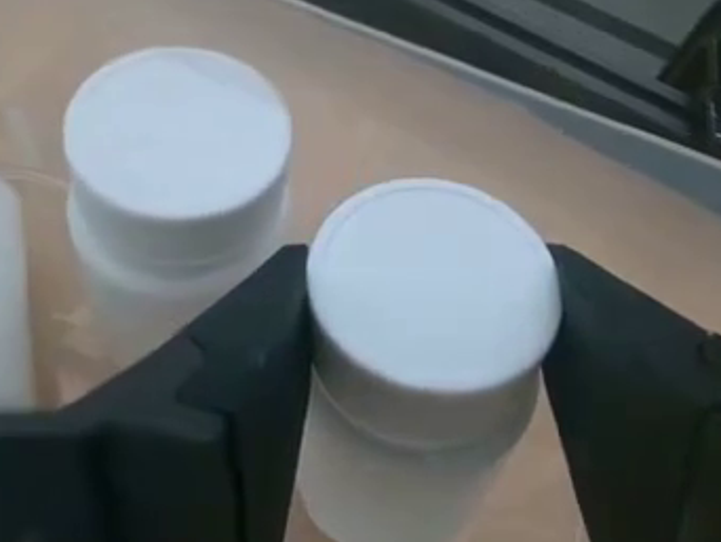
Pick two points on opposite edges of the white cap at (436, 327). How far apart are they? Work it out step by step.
True span ≈ 3.9 cm
Opposite edges: (423, 180), (448, 445)
Apparent span = √((448 − 423)² + (445 − 180)²) = 266 px
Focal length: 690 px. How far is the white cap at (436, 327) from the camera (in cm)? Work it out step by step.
Distance from the camera = focal length × true span ÷ apparent span = 690 × 3.9 ÷ 266 = 10.1 cm
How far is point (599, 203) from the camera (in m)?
0.219
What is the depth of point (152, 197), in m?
0.106
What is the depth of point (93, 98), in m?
0.115
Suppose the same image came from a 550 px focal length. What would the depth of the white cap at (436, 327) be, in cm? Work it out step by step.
Distance from the camera = focal length × true span ÷ apparent span = 550 × 3.9 ÷ 266 = 8.1 cm
